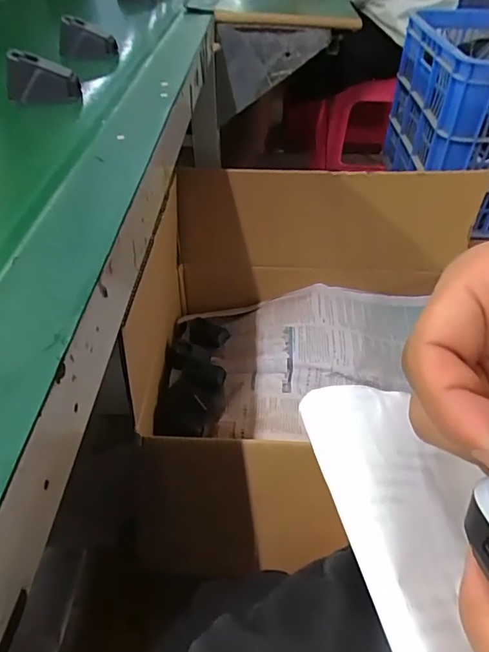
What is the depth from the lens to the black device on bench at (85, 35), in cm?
61.2
